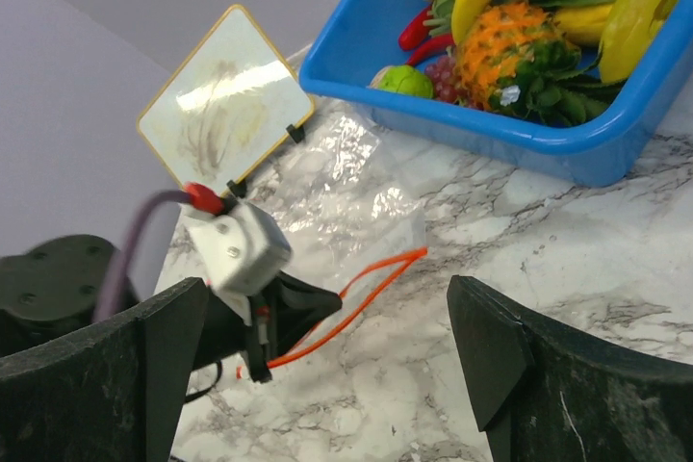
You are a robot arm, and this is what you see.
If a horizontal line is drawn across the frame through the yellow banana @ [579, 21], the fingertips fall below it.
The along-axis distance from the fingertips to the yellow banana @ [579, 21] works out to 30.4cm.
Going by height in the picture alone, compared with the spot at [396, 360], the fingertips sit higher.
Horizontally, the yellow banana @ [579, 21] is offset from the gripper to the right.
